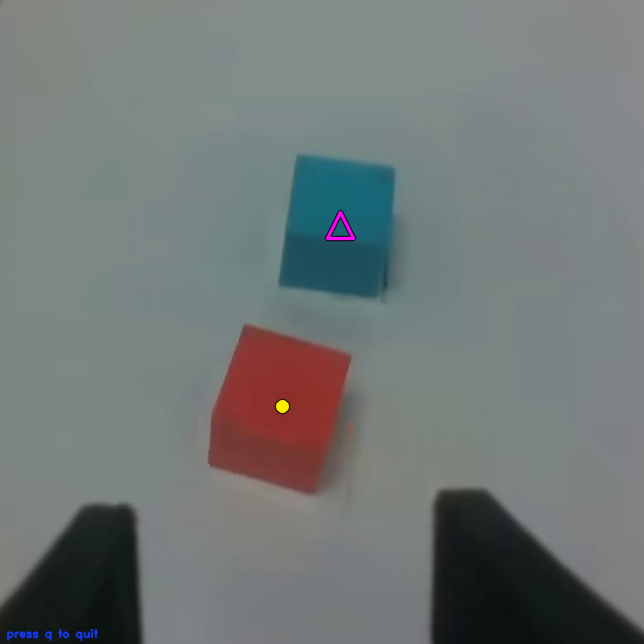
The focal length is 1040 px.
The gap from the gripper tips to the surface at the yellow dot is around 23.8 centimeters.
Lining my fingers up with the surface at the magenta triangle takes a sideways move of 4.5 centimeters right.
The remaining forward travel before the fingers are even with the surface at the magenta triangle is 27.9 centimeters.
